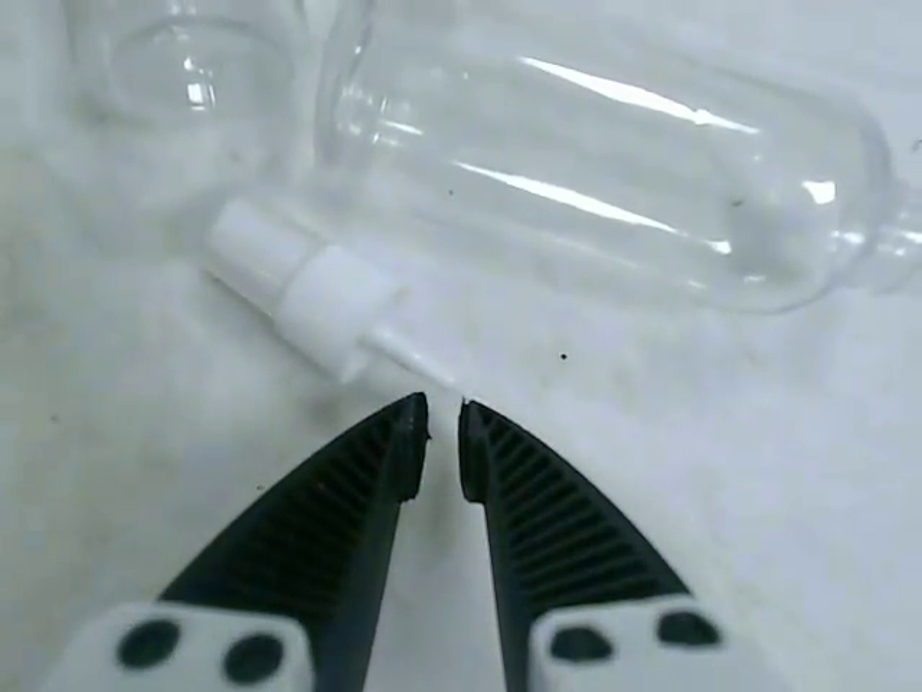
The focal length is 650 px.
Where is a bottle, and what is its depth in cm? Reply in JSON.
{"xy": [587, 154], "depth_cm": 15.2}
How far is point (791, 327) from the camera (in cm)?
14.7
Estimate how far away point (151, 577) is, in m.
0.137
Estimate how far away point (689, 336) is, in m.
0.148
